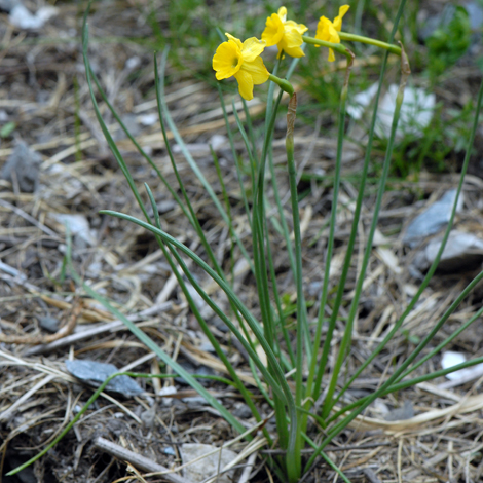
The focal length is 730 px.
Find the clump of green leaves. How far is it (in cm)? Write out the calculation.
Position in the image: (448, 40)
Endpoints: (433, 78), (462, 7)
Span in the image = sqrt((462 - 433)^2 + (78 - 7)^2) = 77 px
Real span ≈ 6.2 cm
Distance from the camera = focal length * real span / span in the image = 730 * 6.2 / 77 = 58.8 cm
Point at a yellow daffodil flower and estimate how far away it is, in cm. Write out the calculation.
Position in the image: (242, 64)
Endpoints: (225, 34), (255, 84)
Span in the image = sqrt((255 - 225)^2 + (84 - 34)^2) = 58 px
Real span ≈ 2.4 cm
Distance from the camera = focal length * real span / span in the image = 730 * 2.4 / 58 = 30.2 cm
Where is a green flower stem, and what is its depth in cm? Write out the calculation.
Position in the image: (335, 309)
Endpoints: (313, 399), (350, 57)
Span in the image = sqrt((350 - 313)^2 + (399 - 57)^2) = 344 px
Real span ≈ 18.7 cm
Distance from the camera = focal length * real span / span in the image = 730 * 18.7 / 344 = 39.7 cm
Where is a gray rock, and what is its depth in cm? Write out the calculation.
Position in the image: (101, 375)
Endpoints: (66, 362), (143, 392)
Span in the image = sqrt((143 - 66)^2 + (392 - 362)^2) = 83 px
Real span ≈ 4.7 cm
Distance from the camera = focal length * real span / span in the image = 730 * 4.7 / 83 = 41.3 cm
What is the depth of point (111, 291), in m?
0.490
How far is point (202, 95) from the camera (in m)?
0.680
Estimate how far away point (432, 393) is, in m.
0.440
